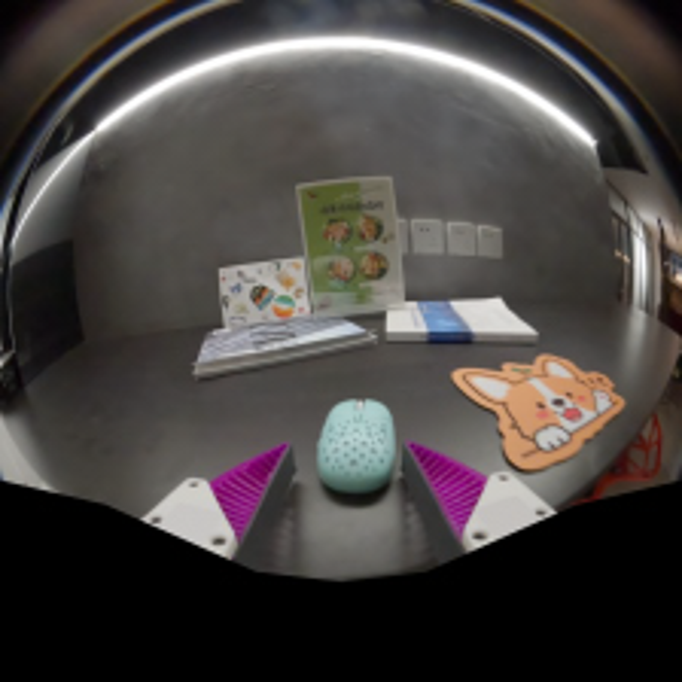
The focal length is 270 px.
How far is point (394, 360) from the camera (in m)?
0.39
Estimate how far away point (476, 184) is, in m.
0.58
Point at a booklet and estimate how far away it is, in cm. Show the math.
Pixel: (351, 239)
Endpoints: (306, 251), (397, 241)
Size in pixels = √((397 - 306)² + (251 - 241)²) = 92 px
Real size ≈ 20.2 cm
Depth = focal length · real size / size in pixels = 270 · 20.2 / 92 = 59.3 cm
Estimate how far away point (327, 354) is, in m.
0.43
